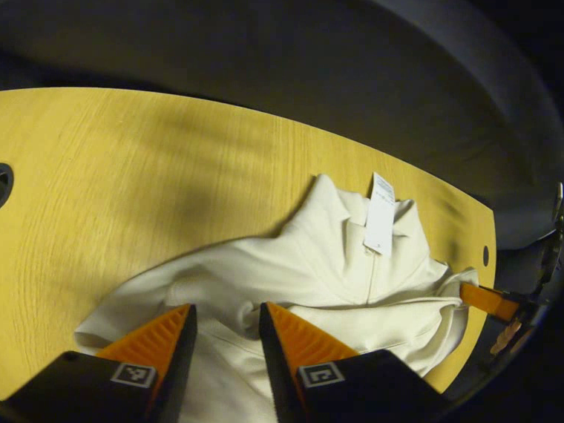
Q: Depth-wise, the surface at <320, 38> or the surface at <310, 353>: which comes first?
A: surface at <310, 353>
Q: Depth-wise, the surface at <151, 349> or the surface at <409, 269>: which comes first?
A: surface at <151, 349>
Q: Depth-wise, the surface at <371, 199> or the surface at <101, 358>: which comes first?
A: surface at <101, 358>
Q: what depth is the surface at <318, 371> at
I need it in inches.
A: 2.7
